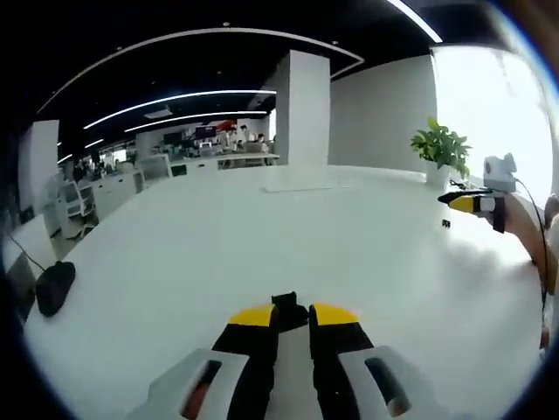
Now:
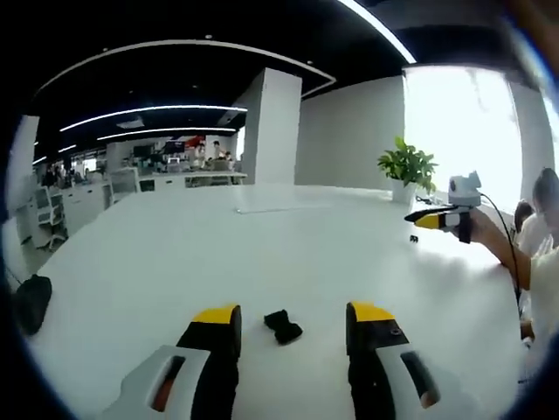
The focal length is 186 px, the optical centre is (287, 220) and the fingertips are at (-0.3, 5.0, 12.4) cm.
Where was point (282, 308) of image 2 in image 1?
[292, 290]
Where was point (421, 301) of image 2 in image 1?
[446, 295]
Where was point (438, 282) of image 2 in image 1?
[466, 275]
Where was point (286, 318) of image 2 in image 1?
[294, 300]
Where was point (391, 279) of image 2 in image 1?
[417, 268]
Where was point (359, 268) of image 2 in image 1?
[385, 253]
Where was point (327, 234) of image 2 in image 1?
[355, 215]
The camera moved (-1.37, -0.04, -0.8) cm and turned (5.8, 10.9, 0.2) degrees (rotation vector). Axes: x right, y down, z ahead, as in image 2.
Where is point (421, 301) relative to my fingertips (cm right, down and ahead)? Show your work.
Match in image 1: (446, 295)
Lens distortion: too large to triangulate
Depth: about 14.9 cm
Right of the camera: about 14.6 cm
Down from the camera: about 8.8 cm
From the fingertips = (right, down, depth) - fingertips = (14.6, 8.8, 14.9) - (-0.3, 5.0, 12.4) = (14.9, 3.8, 2.5) cm
If I closed now, would that point be between the fingertips? no
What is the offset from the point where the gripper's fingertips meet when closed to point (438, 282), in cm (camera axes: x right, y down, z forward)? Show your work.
Match in image 1: (466, 275)
Lens distortion: too large to triangulate
Depth: about 17.9 cm
Right of the camera: about 20.5 cm
Down from the camera: about 8.4 cm
From the fingertips = (right, down, depth) - fingertips = (20.5, 8.4, 17.9) - (-0.3, 5.0, 12.4) = (20.8, 3.4, 5.5) cm
If I closed now, would that point be between the fingertips? no
